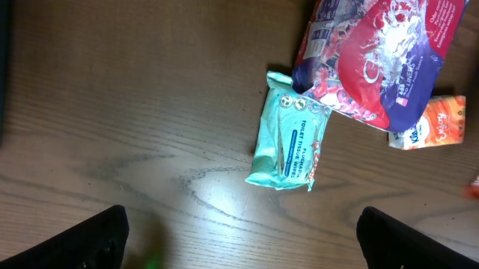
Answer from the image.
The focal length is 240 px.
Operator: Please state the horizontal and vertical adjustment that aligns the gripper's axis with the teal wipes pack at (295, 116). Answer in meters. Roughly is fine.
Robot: Move 0.05m to the right and 0.02m down.
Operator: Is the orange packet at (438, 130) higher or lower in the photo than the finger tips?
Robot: The orange packet at (438, 130) is higher in the photo.
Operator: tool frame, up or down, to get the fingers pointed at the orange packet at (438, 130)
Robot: It's down in the gripper's frame.
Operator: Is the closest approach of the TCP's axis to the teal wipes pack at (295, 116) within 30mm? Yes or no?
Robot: No
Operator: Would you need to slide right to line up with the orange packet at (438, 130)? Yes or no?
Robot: Yes
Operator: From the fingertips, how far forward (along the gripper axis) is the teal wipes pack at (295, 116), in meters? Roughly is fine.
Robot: 0.16m more.
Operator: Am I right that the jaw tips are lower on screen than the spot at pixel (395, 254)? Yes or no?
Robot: No.
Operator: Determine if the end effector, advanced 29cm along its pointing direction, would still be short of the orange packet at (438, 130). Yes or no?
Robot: No
